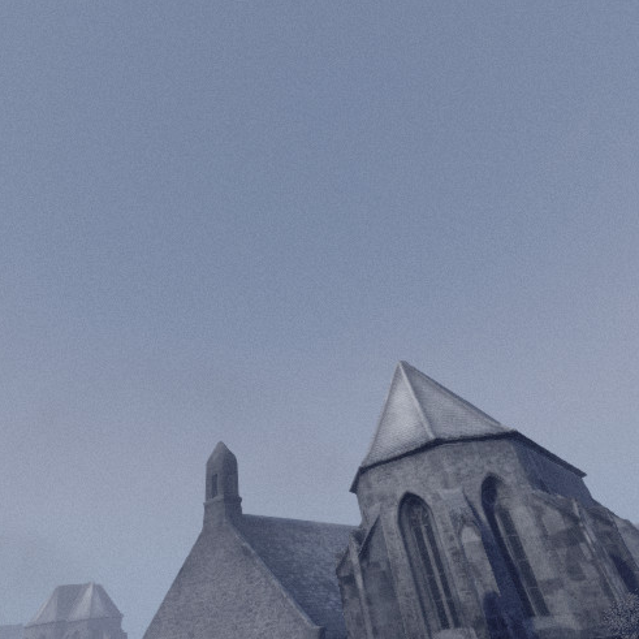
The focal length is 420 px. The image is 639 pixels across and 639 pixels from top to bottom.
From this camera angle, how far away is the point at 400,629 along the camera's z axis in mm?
12220

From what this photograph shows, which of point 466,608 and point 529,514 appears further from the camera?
point 529,514

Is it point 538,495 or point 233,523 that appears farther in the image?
point 233,523

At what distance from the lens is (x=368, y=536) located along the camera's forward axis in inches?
527

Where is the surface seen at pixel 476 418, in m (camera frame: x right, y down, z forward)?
(5.51, 3.70, 15.39)

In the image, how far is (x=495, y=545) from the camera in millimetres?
12292

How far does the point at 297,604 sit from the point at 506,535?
10267 millimetres

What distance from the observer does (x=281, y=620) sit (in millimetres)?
18100

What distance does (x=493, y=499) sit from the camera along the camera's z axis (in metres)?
13.6

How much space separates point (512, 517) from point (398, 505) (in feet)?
10.9

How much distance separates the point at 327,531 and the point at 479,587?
2067cm

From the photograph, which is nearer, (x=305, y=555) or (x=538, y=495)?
(x=538, y=495)

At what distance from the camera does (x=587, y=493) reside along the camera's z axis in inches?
802

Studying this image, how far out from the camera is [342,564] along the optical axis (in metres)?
15.7

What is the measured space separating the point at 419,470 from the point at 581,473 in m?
11.5

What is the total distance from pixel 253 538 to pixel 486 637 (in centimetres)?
1442

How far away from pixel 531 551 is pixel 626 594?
214 centimetres

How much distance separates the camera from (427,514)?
44.6ft

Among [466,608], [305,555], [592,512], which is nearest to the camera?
[466,608]

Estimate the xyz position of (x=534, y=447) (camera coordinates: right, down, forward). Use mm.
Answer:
(7737, 4841, 15995)

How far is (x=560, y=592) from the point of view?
11.9 meters

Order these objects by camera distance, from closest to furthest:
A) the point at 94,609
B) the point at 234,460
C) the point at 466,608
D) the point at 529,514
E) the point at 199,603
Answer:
1. the point at 466,608
2. the point at 529,514
3. the point at 199,603
4. the point at 234,460
5. the point at 94,609

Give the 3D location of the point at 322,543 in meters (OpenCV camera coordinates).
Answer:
(0.03, 14.49, 26.69)
